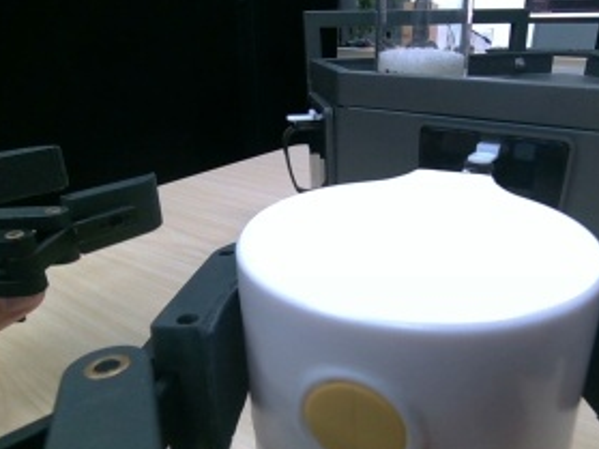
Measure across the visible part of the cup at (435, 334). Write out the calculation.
Physical size ≈ 5.4 cm
Opposite edges: (245, 334), (593, 334)
Apparent size = 593 - 245 = 348 px
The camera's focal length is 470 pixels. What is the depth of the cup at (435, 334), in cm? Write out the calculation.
Distance from the camera = focal length × physical size / apparent size = 470 × 5.4 / 348 = 7.3 cm
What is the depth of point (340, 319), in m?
0.061
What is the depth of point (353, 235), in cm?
7.9
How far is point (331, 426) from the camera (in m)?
0.066
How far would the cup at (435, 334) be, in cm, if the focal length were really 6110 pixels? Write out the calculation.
Distance from the camera = focal length × physical size / apparent size = 6110 × 5.4 / 348 = 94.8 cm
